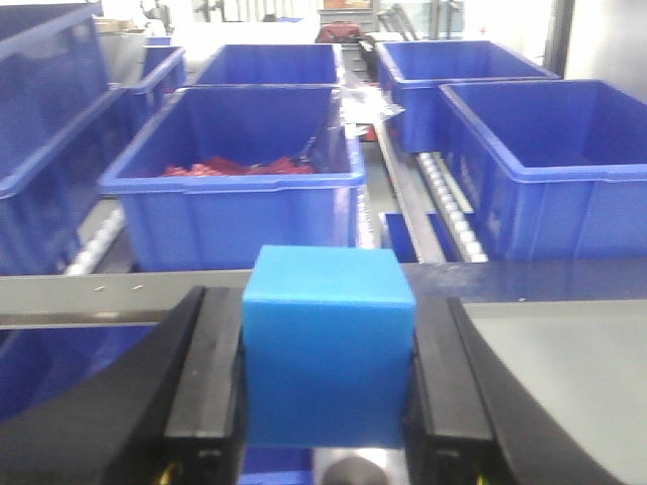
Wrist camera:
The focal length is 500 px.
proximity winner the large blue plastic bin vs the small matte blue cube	small matte blue cube
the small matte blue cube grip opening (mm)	33
